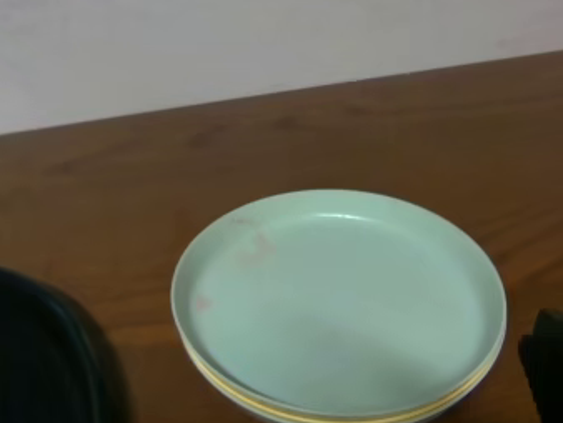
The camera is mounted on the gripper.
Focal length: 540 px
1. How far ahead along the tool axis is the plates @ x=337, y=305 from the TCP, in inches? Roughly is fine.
Close to 8 in.
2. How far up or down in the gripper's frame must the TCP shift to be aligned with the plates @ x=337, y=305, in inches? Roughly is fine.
Move 6 in down.
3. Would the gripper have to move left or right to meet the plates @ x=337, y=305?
Right for the plates @ x=337, y=305.
